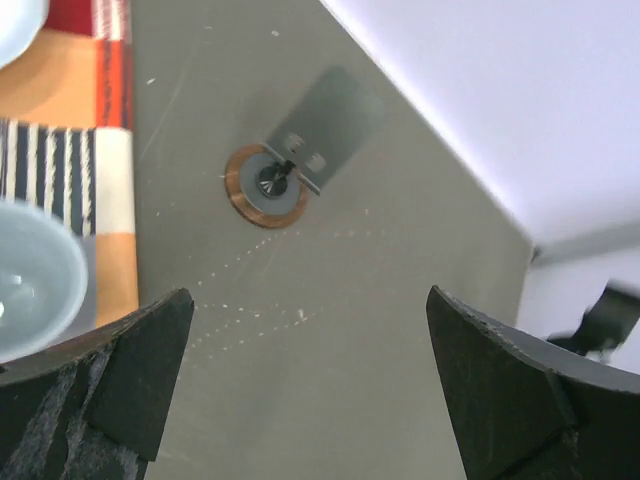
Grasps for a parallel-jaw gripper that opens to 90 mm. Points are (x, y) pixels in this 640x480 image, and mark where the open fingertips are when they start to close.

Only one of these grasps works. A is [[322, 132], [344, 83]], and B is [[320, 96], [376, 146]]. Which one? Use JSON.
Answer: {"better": "A", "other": "slips"}

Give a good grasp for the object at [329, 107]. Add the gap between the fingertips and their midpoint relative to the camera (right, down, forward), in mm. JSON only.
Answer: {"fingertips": [[304, 80], [372, 142]], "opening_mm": 83, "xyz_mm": [18, -118, 352]}

